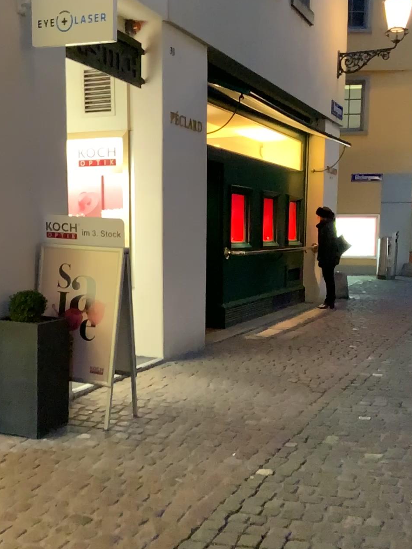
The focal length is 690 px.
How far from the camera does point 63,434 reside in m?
4.20

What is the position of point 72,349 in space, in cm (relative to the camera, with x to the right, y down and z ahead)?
(-86, 49, 448)

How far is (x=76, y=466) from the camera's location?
366 cm

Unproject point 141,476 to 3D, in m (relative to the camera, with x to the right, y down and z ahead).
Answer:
(-0.33, 1.05, 3.55)

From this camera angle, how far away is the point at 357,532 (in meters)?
2.86

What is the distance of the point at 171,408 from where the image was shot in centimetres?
484

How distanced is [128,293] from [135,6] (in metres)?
1.76

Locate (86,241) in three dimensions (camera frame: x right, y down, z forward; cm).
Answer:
(-79, -22, 459)

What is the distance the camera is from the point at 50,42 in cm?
440

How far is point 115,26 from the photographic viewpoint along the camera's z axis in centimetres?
432

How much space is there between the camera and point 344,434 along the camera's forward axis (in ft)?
13.9

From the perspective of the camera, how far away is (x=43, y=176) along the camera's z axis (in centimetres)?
461

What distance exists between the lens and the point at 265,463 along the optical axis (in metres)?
3.78
